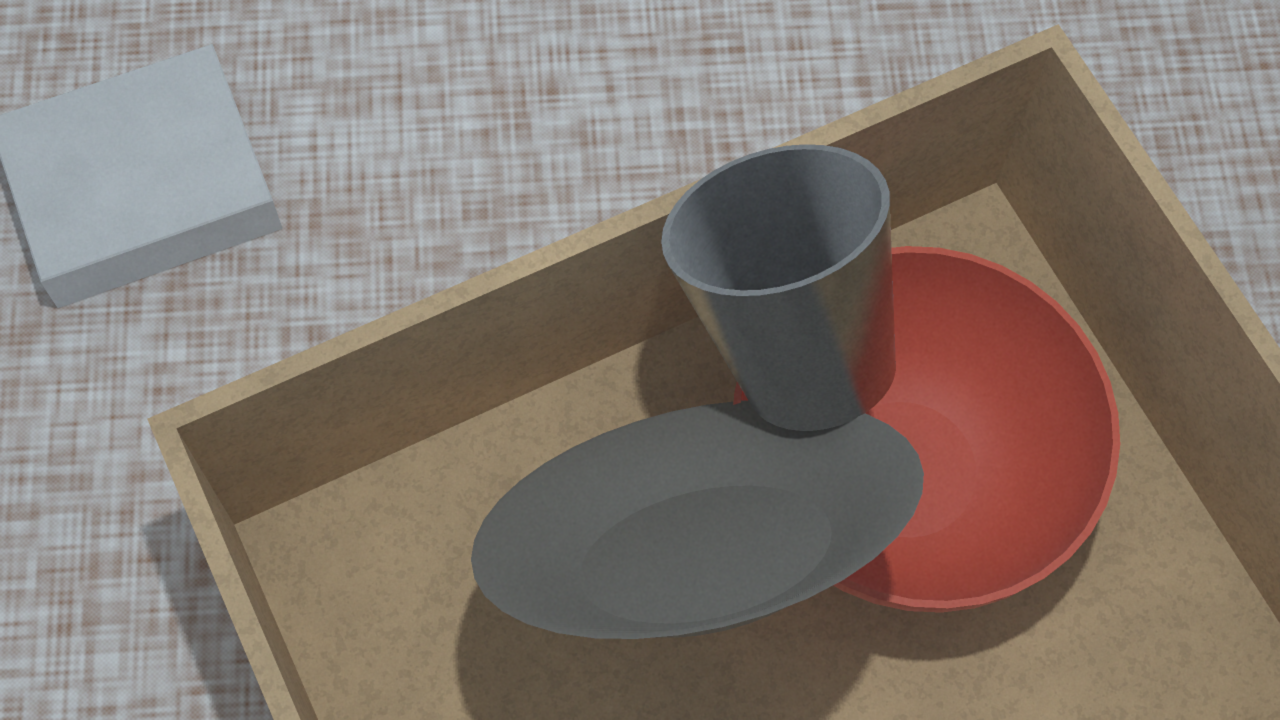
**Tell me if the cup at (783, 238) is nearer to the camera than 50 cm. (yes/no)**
No.

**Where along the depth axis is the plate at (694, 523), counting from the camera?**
About 71.0 cm.

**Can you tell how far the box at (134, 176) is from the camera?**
About 83.1 cm.

